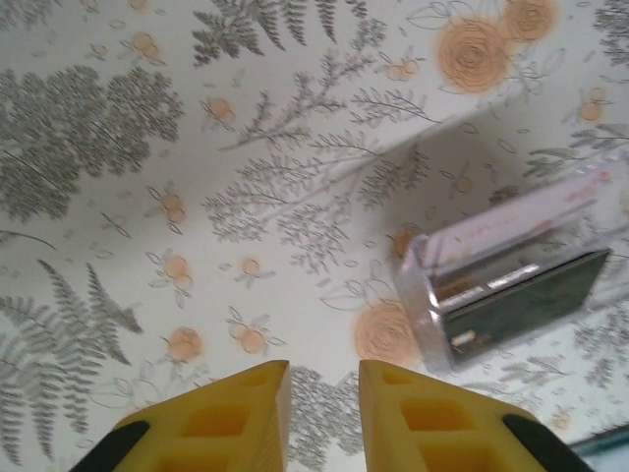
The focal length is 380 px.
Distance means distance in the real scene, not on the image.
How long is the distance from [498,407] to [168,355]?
0.638 feet

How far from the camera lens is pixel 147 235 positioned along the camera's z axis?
21.9 centimetres

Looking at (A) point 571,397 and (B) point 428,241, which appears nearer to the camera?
(B) point 428,241

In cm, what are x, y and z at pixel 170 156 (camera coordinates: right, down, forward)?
(-8.5, -4.6, 22.1)

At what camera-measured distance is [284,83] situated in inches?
8.81

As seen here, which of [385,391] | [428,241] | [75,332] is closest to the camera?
[385,391]

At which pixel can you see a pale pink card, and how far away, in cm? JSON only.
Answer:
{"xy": [531, 221], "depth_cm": 17.8}

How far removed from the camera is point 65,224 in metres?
0.218

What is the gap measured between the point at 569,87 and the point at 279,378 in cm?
24.7

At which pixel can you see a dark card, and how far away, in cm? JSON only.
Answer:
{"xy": [536, 295], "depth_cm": 18.2}

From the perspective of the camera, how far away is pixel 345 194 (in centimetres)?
22.2

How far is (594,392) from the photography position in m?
0.221

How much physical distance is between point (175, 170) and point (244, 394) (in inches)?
6.97

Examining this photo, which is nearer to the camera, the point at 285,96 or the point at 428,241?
the point at 428,241

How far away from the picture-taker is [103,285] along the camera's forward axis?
8.57 inches

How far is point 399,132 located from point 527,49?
3.67 inches

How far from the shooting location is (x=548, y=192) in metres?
0.159

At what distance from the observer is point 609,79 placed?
0.228 m

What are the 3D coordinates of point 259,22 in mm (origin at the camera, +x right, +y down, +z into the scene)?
(-34, -127, 225)
